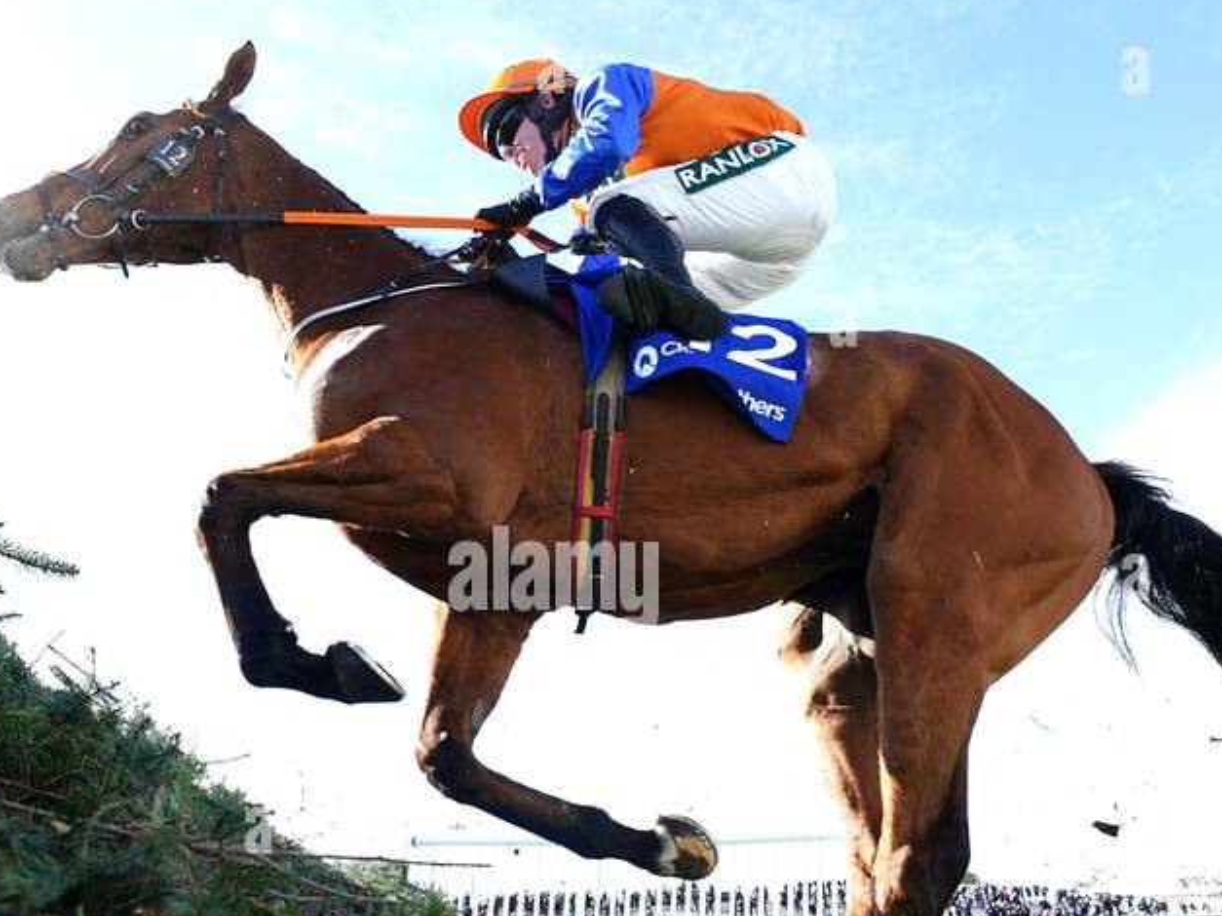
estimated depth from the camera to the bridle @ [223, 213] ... 2.576 m
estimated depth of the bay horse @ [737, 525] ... 2.367 m
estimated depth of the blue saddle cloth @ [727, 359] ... 2.313 m
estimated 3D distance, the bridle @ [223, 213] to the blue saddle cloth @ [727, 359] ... 0.953 m
